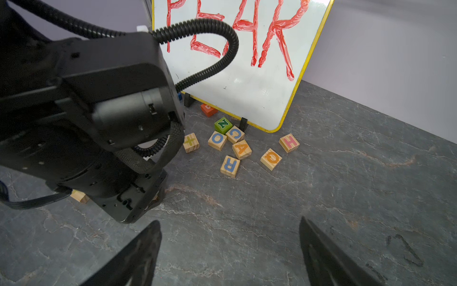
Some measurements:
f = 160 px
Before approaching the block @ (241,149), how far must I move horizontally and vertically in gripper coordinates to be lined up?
Go 0.9 in right and 2.9 in down.
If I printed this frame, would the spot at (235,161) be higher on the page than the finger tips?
Yes.
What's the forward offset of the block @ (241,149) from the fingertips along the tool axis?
Around 8.7 in forward.
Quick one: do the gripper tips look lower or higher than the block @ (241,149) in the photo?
In the photo, the gripper tips appear lower than the block @ (241,149).
